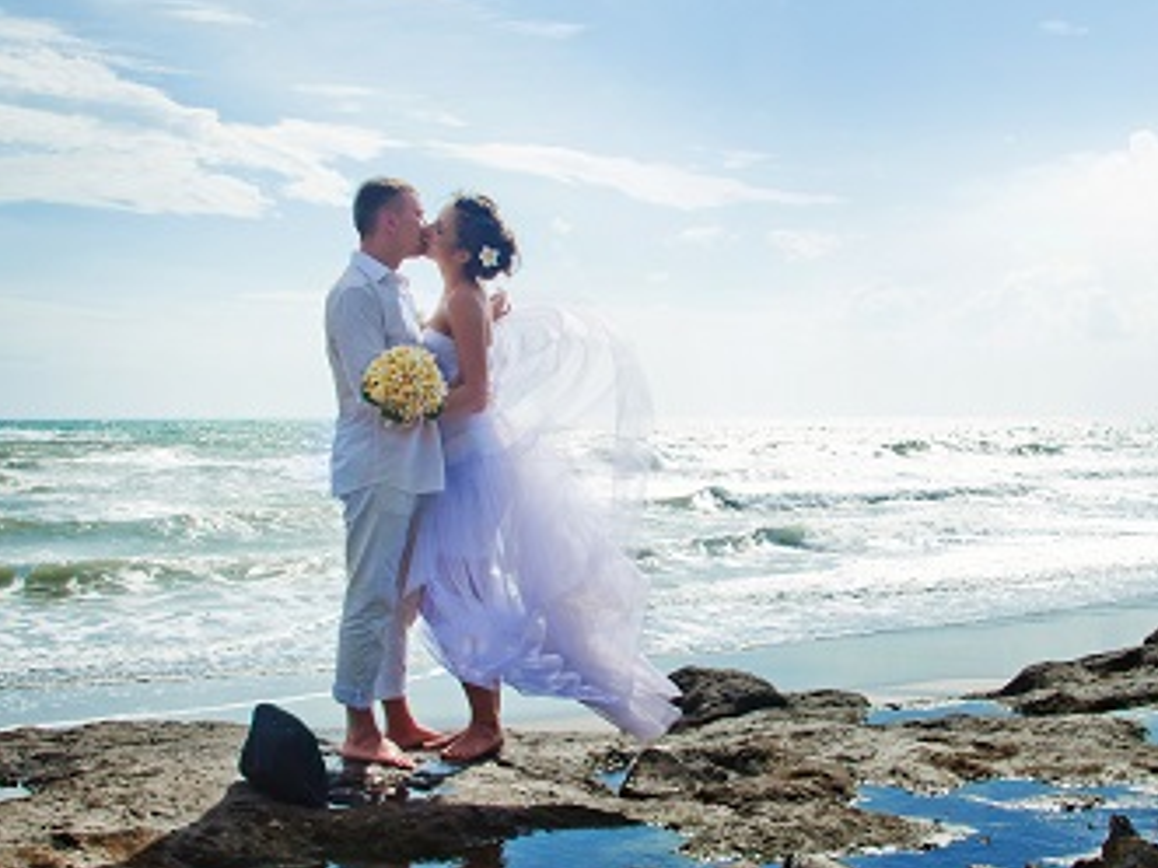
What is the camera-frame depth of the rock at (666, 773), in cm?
631.6
